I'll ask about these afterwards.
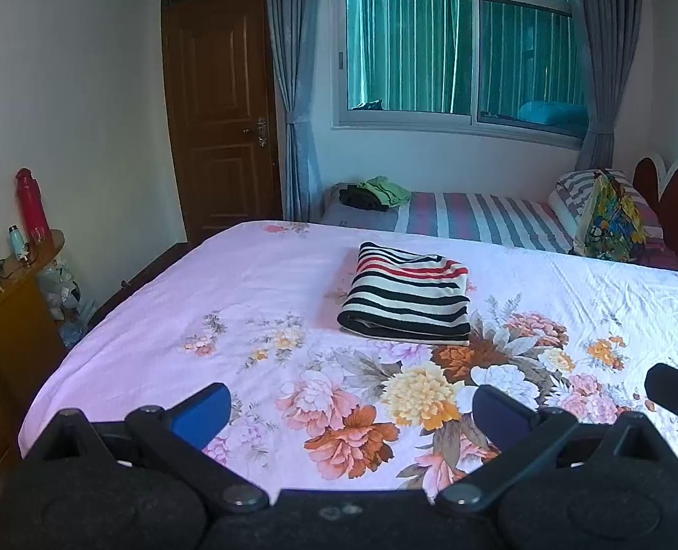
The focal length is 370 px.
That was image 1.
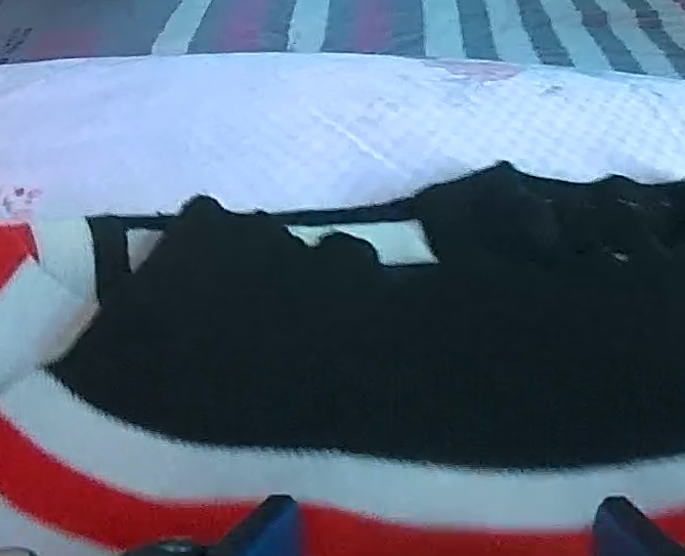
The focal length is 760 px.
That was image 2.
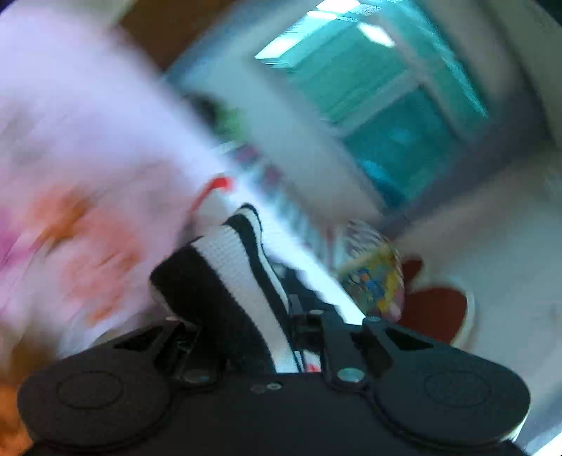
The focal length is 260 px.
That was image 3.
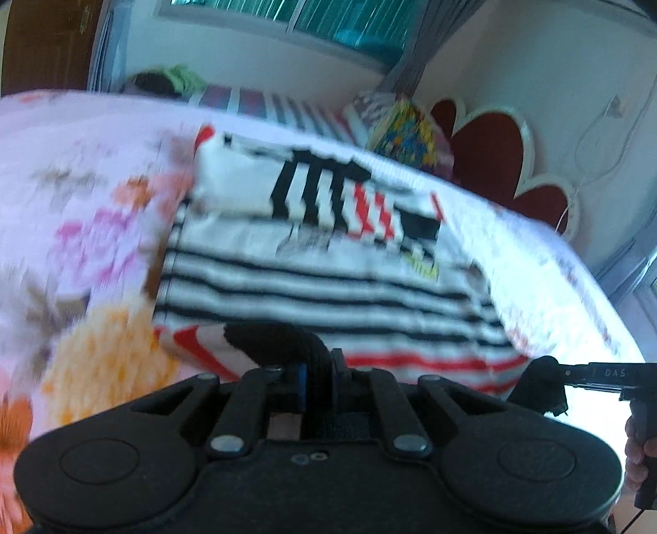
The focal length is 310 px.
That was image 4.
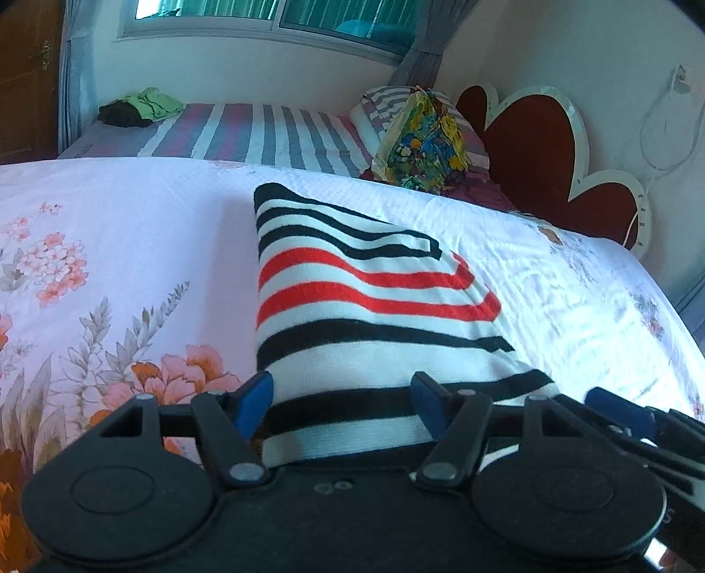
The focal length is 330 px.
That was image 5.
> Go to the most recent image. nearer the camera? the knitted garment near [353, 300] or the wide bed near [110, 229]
The knitted garment
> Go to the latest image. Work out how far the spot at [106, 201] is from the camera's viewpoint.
Approximately 1.0 feet
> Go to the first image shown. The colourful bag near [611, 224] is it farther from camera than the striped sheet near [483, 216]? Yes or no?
No
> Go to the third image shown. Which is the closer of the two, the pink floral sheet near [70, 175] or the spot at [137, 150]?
The pink floral sheet near [70, 175]
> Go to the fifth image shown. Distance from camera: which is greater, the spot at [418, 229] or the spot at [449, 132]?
The spot at [449, 132]
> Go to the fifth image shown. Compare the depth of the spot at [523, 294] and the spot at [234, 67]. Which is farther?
The spot at [234, 67]
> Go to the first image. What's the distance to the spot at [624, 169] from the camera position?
Approximately 6.0 feet
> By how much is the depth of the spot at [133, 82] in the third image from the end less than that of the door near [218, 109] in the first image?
6.2 feet
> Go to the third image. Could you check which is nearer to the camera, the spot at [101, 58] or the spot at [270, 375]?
The spot at [270, 375]
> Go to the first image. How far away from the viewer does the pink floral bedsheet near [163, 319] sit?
Approximately 2.1 feet
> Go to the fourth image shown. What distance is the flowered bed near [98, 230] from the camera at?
Approximately 0.8 feet
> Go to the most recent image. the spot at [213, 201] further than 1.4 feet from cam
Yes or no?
No
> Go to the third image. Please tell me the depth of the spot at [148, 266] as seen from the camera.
Approximately 0.7 feet
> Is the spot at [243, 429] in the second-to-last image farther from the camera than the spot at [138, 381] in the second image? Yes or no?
No
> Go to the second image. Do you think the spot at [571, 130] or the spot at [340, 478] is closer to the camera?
The spot at [340, 478]
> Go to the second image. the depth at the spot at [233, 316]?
Approximately 0.8 feet
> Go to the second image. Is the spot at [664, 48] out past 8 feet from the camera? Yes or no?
No
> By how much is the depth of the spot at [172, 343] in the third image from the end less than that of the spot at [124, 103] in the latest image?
3.0 feet
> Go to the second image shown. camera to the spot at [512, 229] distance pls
Approximately 0.9 feet
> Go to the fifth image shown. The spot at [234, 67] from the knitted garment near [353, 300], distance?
Approximately 5.6 feet
